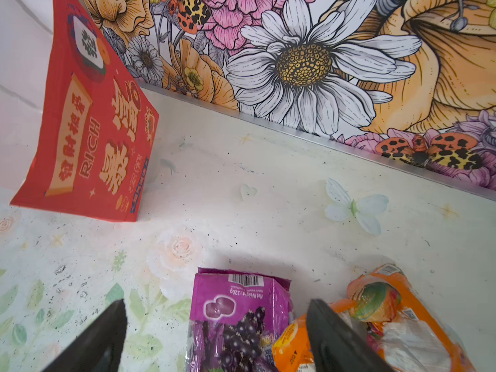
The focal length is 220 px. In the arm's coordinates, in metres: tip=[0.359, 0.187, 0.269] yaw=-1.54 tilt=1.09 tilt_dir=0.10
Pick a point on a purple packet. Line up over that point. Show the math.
Purple packet: at (241, 303)
Where the gripper would land: (234, 338)
Offset right in the picture ≈ 0.010 m
Offset up in the picture ≈ 0.033 m
Picture right, in the arm's axes = (cos(yaw), sin(yaw)) = (cos(-1.54), sin(-1.54)) = (0.031, -1.000)
Picture up, in the arm's axes = (-sin(yaw), cos(yaw)) = (1.000, 0.031)
Move = offset right × picture right + offset up × picture up = 0.010 × (0.031, -1.000) + 0.033 × (1.000, 0.031) = (0.033, -0.009) m
Goal = tip + move = (0.359, 0.187) + (0.033, -0.009) = (0.392, 0.178) m
Length of the move = √(0.033² + (-0.009)²) = 0.034 m
Lined up to begin with (within 0.02 m)? 0.034 ≥ 0.02, so no
